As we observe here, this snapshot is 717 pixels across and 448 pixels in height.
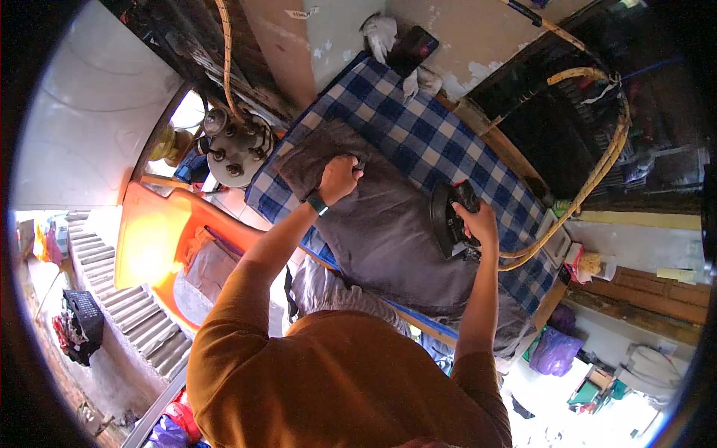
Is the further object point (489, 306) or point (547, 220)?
point (547, 220)

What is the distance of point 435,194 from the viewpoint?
1.855 ft

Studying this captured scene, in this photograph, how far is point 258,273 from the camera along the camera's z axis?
1.116ft

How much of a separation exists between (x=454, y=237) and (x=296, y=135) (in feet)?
1.521

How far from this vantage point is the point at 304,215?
38.7cm

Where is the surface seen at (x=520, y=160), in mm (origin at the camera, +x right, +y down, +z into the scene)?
(491, -180, 613)

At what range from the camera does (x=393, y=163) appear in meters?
0.545

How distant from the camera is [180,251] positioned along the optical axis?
0.755m

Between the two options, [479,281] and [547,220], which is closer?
[479,281]

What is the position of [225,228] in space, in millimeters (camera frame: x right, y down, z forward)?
(-575, 48, 802)

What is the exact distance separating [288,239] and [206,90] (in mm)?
761

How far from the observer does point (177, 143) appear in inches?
36.11

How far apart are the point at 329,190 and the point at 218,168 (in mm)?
545

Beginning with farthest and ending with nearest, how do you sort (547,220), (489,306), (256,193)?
(547,220), (256,193), (489,306)

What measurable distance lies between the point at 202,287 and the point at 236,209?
1.849 ft

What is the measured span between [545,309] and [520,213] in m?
0.443

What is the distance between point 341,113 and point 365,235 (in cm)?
29.8

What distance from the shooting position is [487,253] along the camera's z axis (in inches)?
16.33

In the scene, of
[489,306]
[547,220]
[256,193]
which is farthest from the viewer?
[547,220]

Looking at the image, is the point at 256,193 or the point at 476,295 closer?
the point at 476,295

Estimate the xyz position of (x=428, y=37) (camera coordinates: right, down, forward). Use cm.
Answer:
(14.2, -42.6, 41.1)

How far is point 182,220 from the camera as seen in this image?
0.694 metres

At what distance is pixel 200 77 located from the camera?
1.970 feet
